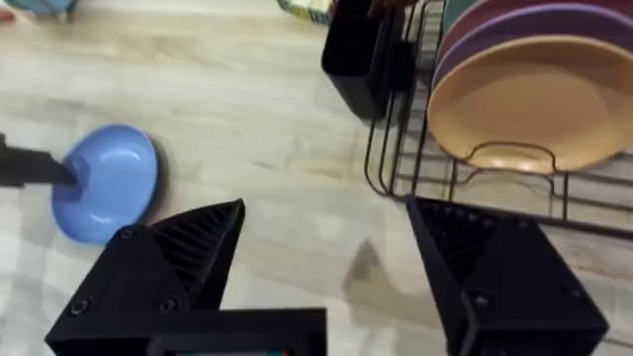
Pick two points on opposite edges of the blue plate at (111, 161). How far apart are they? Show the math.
Real span ≈ 17.5 cm
Edge pixels: (84, 241), (127, 125)
Span in pixels = √((127 − 84)² + (241 − 125)²) = 124 px
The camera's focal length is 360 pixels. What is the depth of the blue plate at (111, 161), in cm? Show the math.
Distance = focal length × real span / span in pixels = 360 × 17.5 / 124 = 50.8 cm
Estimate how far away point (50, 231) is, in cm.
54.7
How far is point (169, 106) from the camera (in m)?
0.556
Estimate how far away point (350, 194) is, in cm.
44.3
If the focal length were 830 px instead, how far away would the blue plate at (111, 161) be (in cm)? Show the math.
Distance = focal length × real span / span in pixels = 830 × 17.5 / 124 = 117.1 cm
